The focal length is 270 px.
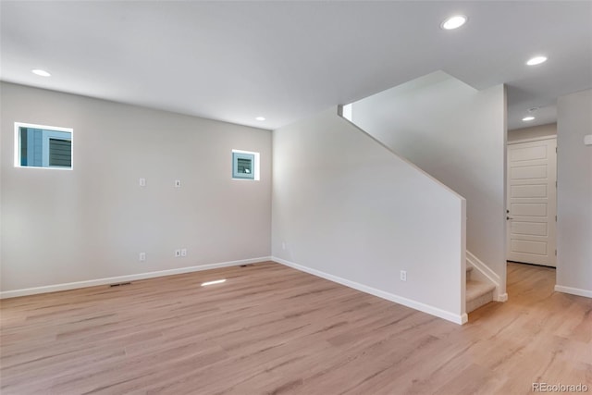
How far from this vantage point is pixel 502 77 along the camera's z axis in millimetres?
3057

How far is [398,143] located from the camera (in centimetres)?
456

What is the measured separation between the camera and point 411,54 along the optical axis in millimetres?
2545

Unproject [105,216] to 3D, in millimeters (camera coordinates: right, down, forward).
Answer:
(-2748, 281, 3877)

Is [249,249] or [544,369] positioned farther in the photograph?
[249,249]

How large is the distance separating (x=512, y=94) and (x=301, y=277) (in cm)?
395

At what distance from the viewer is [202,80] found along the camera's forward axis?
3176 mm

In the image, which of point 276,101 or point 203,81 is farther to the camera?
point 276,101

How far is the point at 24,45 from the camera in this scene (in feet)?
8.05

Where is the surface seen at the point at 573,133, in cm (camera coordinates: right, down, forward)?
(366, -84, 354)

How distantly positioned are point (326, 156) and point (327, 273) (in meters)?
1.85

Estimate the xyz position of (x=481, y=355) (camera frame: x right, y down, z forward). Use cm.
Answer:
(147, 125, 212)

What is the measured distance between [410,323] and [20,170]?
4.91 meters

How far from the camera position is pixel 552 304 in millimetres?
3164

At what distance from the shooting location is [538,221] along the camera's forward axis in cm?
505

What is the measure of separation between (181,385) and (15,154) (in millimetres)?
3596

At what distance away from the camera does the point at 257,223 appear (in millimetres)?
5371

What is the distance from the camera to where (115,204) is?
12.9 feet

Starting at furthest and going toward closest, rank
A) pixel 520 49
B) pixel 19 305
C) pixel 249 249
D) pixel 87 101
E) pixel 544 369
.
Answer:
pixel 249 249, pixel 87 101, pixel 19 305, pixel 520 49, pixel 544 369

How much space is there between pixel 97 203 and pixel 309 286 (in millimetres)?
3251

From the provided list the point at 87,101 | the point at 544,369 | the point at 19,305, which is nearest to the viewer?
the point at 544,369

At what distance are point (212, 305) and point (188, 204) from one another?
2009mm

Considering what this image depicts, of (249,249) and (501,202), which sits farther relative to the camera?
(249,249)
